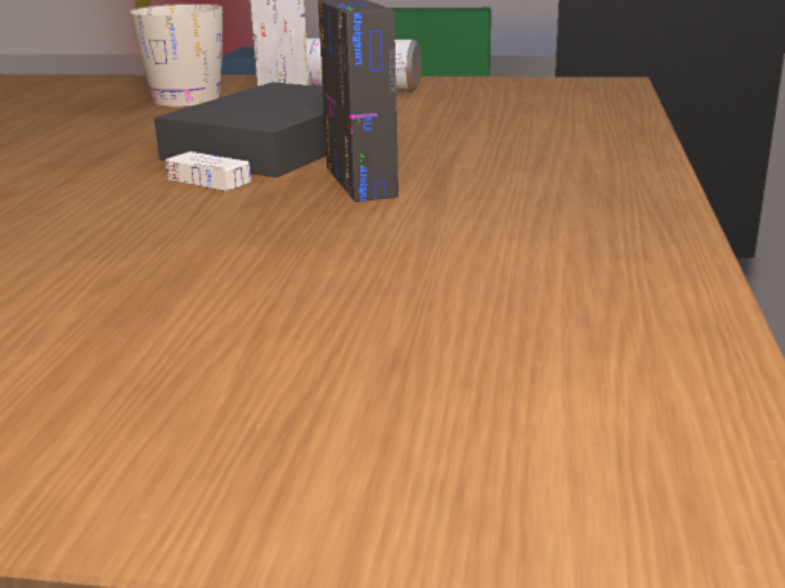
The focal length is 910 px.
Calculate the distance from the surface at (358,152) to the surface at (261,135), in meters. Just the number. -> 0.10
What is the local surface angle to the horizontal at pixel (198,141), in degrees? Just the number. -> 90
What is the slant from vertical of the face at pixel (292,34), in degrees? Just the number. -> 0
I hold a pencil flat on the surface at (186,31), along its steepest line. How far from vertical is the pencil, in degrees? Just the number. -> 5
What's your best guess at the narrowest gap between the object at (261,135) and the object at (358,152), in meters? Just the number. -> 0.02
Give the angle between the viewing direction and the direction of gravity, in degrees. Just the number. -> 66
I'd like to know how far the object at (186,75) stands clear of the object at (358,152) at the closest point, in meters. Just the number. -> 0.28
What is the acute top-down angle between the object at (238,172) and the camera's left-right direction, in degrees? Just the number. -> 33
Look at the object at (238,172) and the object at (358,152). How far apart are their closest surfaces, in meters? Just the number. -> 0.06
